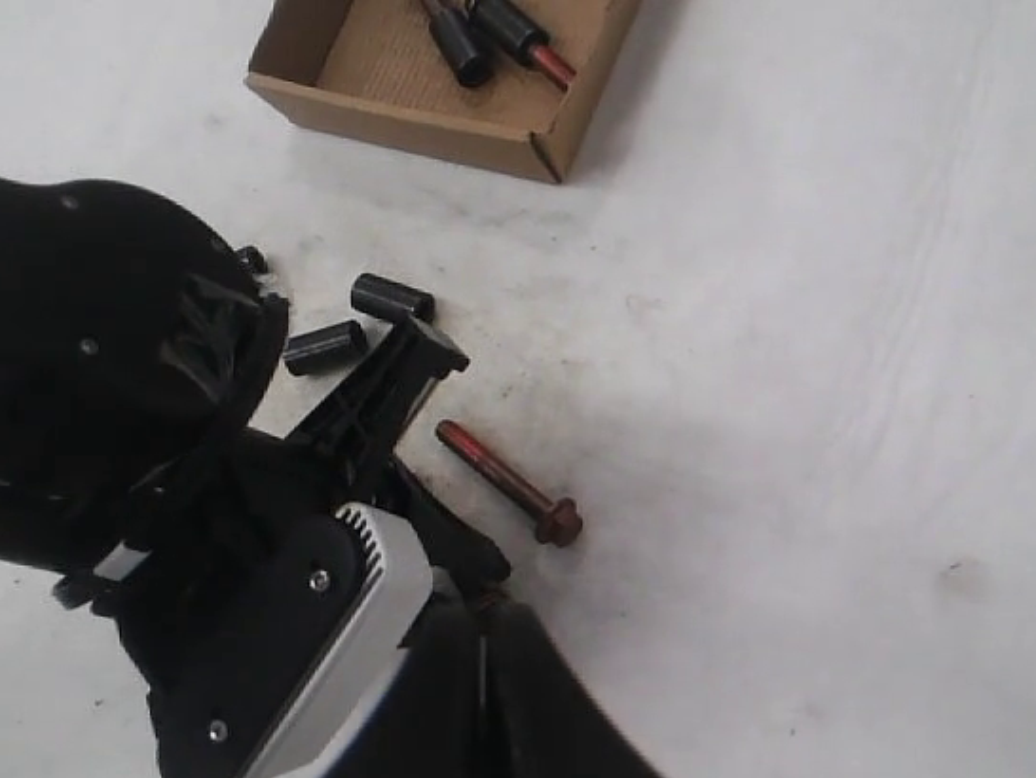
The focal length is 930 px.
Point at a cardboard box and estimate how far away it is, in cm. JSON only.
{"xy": [405, 116], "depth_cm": 38.7}
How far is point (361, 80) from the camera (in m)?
0.450
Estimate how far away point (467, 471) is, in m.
0.377
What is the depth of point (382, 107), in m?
0.392
